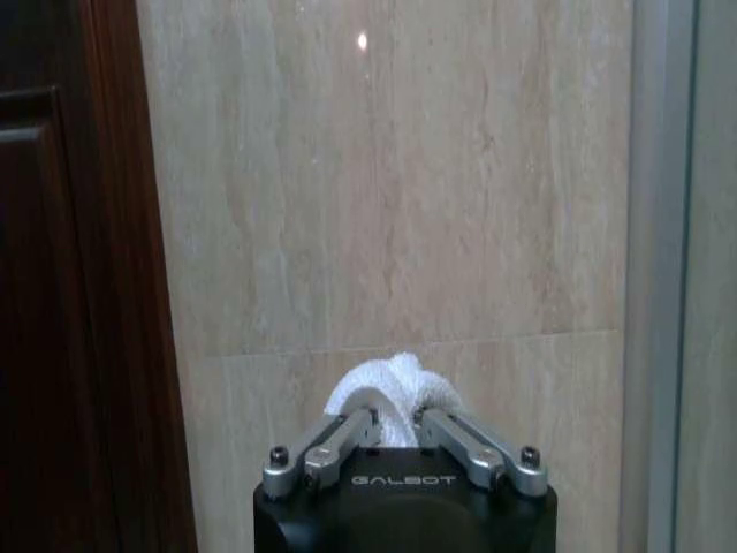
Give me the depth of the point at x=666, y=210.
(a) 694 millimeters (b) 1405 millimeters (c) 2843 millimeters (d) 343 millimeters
d
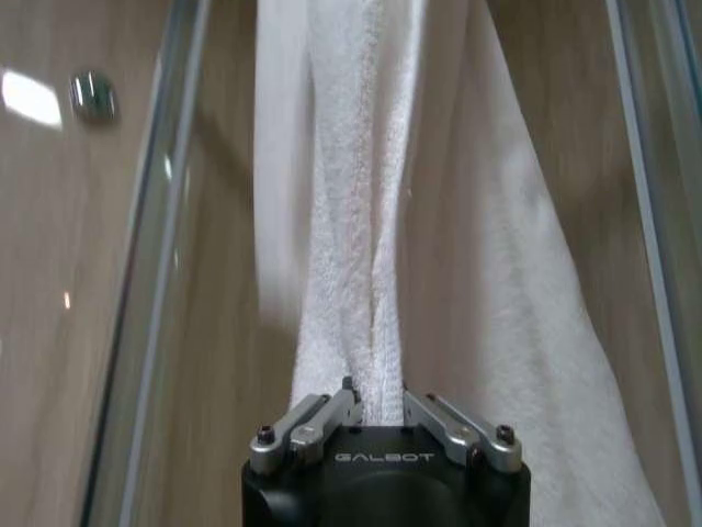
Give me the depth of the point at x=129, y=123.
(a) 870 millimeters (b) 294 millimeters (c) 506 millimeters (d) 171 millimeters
c
